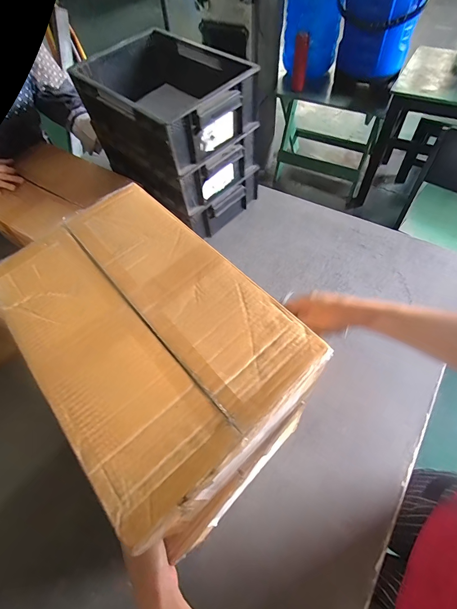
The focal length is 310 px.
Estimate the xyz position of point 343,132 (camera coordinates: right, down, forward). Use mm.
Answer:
(913, -1370, 2435)

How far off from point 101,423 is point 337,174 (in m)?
1.996

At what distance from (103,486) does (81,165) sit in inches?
30.16

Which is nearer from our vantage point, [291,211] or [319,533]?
[319,533]

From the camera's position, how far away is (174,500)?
0.862 ft

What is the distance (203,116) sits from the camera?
55.6 centimetres

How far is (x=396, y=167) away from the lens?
201.5cm

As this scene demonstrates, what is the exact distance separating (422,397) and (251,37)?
1.743 m

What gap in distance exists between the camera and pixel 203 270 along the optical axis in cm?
39.0

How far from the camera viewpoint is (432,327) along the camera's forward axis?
361 millimetres

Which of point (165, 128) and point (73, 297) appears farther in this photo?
point (165, 128)

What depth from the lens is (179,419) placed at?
30.3cm

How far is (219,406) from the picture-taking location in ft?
0.997

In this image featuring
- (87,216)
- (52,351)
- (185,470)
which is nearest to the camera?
(185,470)

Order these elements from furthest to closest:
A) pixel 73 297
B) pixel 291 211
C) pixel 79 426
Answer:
pixel 291 211
pixel 73 297
pixel 79 426

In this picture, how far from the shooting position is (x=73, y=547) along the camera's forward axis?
1.657ft

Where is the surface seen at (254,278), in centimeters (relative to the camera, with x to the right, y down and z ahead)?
(6.3, -6.3, 75.1)

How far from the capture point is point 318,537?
1.591 feet

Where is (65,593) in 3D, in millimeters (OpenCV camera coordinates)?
(-244, 433, 460)

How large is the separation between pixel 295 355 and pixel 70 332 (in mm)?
263

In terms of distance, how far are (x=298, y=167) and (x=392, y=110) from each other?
58.5 cm

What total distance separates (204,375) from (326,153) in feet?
7.329
